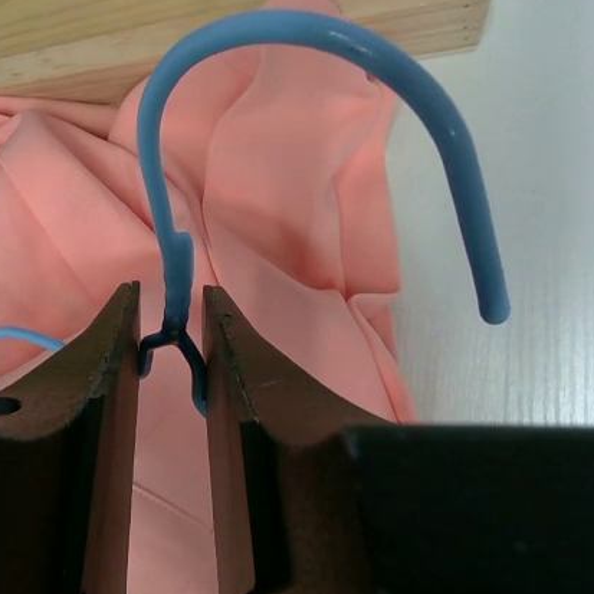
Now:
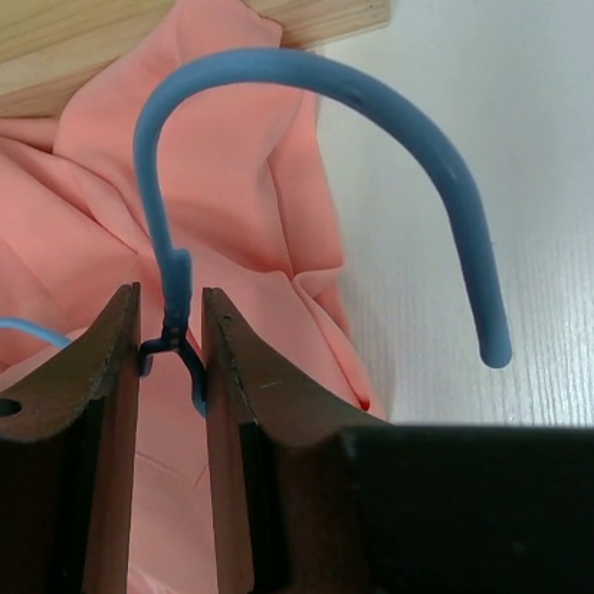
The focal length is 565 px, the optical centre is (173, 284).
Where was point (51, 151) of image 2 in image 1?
[106, 138]
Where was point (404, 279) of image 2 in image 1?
[462, 314]
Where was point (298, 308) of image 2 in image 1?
[352, 331]
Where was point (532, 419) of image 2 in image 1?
hidden
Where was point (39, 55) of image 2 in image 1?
[109, 38]
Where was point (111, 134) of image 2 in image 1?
[173, 129]
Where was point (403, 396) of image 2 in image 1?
hidden
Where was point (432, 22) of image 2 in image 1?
[522, 51]
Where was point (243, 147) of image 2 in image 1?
[313, 158]
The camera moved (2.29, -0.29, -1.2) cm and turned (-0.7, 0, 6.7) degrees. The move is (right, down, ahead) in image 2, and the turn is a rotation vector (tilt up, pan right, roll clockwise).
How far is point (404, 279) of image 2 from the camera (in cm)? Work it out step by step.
Same point in image 1: (462, 314)
Lens distortion: small
With the camera's turn undone = (462, 314) rotated by (0.7, 0, -6.7) degrees = (463, 273)
Shift in x = 463 − 404 = 59 px
Pixels from centre = 463 − 173 = 290 px
Depth = (focal length × move right − pixels from centre × move ahead) / shift = (565 × 2.29 − 290 × (-1.2)) / 59 = (1293.85 − (-348)) / 59 = 1641.85 / 59 = 27.8 cm
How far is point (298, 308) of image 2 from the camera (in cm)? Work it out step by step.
Same point in image 1: (352, 331)
Lens distortion: small
With the camera's turn undone = (352, 331) rotated by (0.7, 0, -6.7) degrees = (356, 303)
Shift in x = 356 − 298 = 58 px
Pixels from centre = 356 − 173 = 183 px
Depth = (focal length × move right − pixels from centre × move ahead) / shift = (565 × 2.29 − 183 × (-1.2)) / 58 = (1293.85 − (-219.6)) / 58 = 1513.45 / 58 = 26.1 cm
